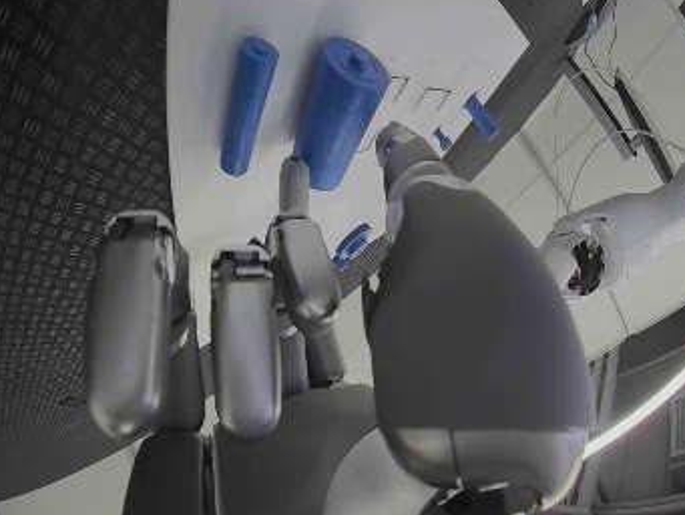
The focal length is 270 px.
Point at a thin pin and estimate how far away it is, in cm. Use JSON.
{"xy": [248, 105], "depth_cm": 9.3}
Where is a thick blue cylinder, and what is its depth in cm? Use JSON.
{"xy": [342, 111], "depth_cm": 11.3}
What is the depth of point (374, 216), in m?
0.409
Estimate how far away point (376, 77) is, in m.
0.113
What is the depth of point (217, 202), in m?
0.145
